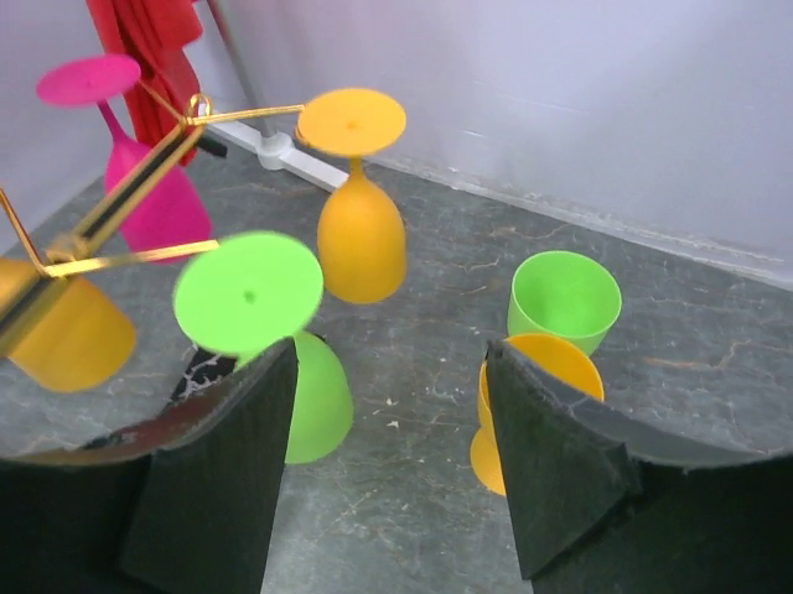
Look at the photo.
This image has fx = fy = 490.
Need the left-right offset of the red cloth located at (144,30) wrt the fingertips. left 8.4 inches
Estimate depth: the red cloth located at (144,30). 16.2 inches
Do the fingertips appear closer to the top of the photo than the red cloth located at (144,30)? no
